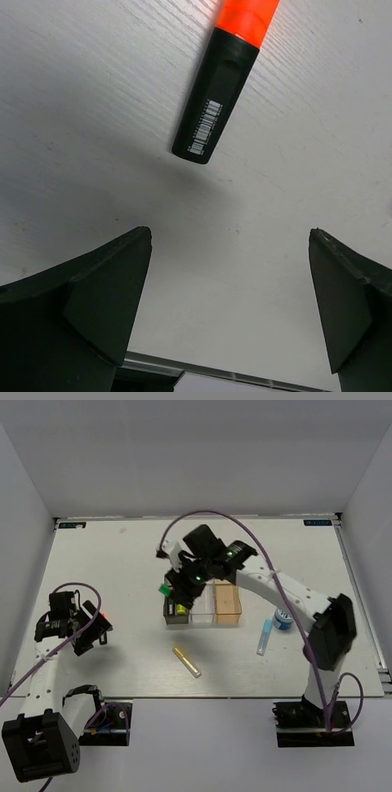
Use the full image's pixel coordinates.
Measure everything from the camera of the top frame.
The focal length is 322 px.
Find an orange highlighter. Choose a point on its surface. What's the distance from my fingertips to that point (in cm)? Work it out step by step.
Where the fingertips would meet: at (228, 235), depth ≈ 14.9 cm
Orange highlighter: at (222, 77), depth ≈ 17.4 cm
Ahead = object depth - fingertip depth = 17.4 - 14.9 = 2.5 cm
Right of the fingertips ≈ -0.4 cm
Down from the fingertips ≈ -8.3 cm
Straight-line distance = sqrt(ahead^2 + right^2 + down^2) = sqrt(2.5^2 + (-0.4)^2 + (-8.3)^2) = 8.7 cm
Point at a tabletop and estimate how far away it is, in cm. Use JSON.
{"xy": [327, 122], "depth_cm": 22.4}
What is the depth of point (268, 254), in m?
0.261
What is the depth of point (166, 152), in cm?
19.6
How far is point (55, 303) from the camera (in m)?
0.075
